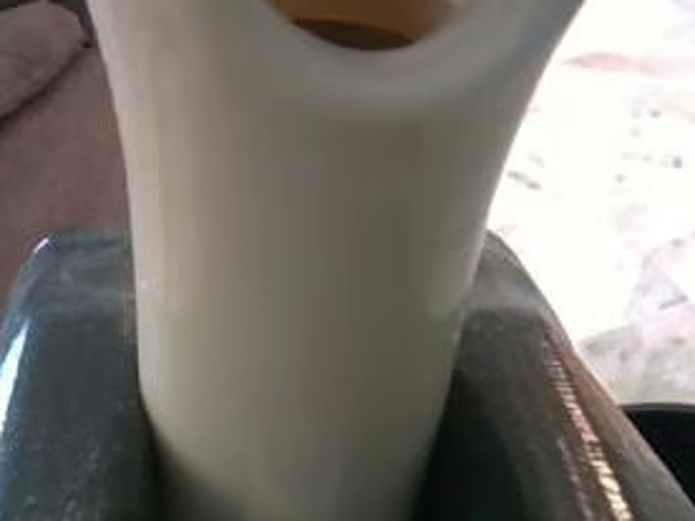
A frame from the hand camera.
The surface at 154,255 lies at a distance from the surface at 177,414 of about 0.4in.
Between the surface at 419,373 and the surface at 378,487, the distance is 0.4in.
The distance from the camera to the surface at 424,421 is 2.6in.
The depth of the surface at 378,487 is 2.6in.
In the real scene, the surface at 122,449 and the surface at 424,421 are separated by 0.7in, point to point.
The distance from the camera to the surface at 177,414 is 2.5in.
